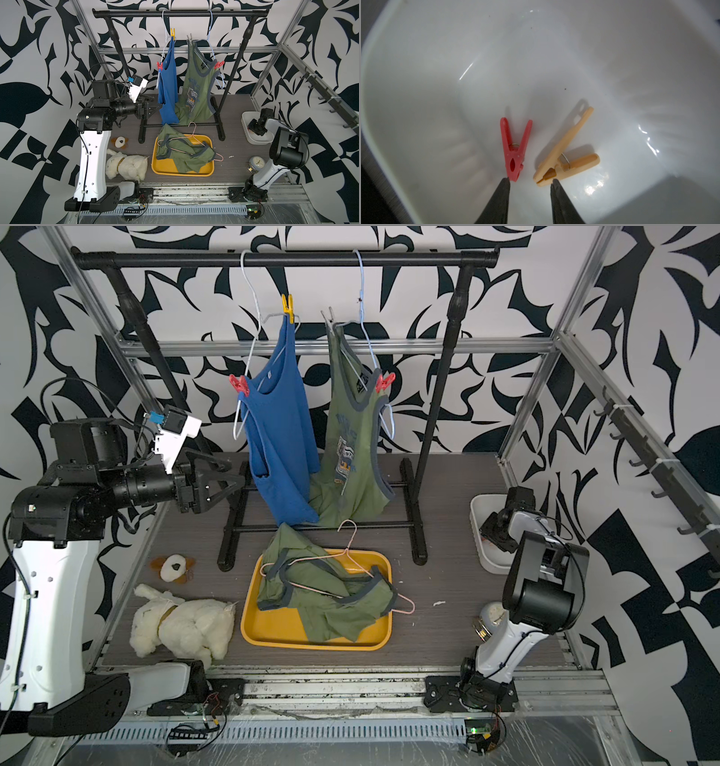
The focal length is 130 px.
**Question:** Quick check: fingertips to the loose red clothespin at (515,151), along the approach axis, how far? Roughly is fine.
**Answer:** 29 mm

**Question:** How would the gripper need to translate, in its own coordinates, for its tips to touch the tan clothespin at (557,152)? Roughly is fine.
**Answer:** 20 mm right, 7 mm up, 24 mm forward

**Question:** sideways + vertical offset from gripper axis to the loose red clothespin at (515,151)
Roughly is fine.
**Answer:** 19 mm left, 4 mm up

